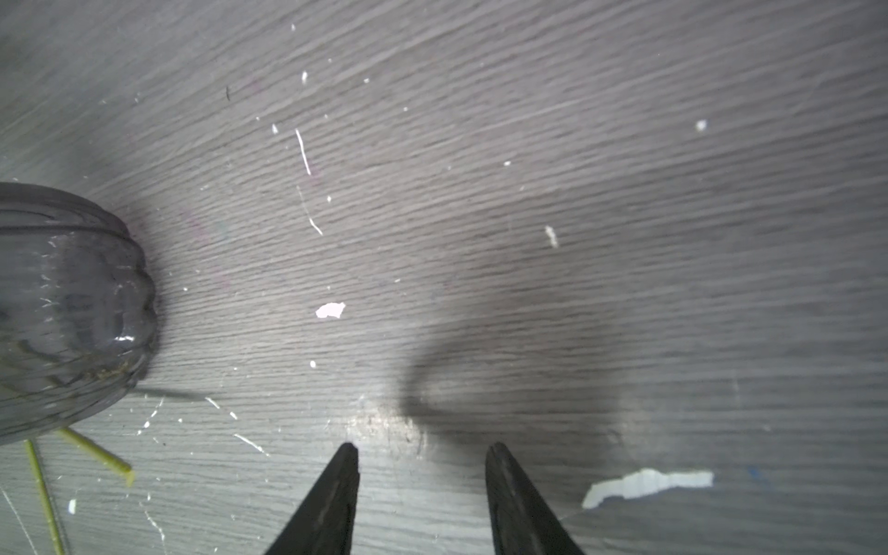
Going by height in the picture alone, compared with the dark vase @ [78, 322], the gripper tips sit lower.
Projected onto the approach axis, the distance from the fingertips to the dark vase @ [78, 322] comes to 4.5 centimeters.
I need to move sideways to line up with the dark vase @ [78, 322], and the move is 13.9 centimeters left.
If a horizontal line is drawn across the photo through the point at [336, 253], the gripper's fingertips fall below it.
